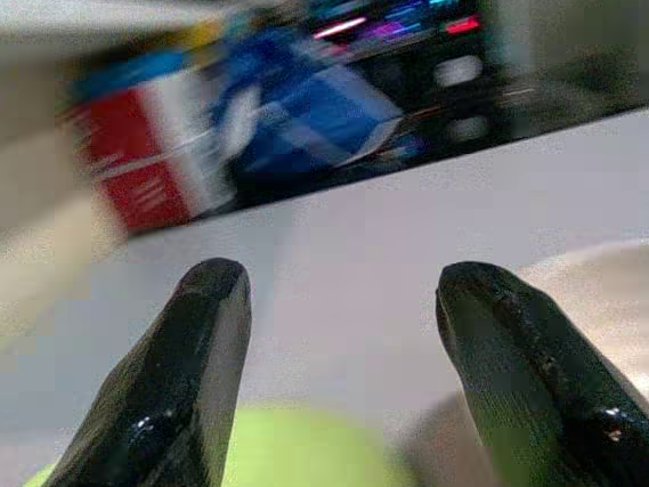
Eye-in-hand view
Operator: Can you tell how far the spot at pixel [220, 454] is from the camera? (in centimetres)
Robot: 7.3
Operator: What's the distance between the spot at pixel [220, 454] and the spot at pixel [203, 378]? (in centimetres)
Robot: 1.9
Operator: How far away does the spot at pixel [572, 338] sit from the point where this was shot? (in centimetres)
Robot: 6.8
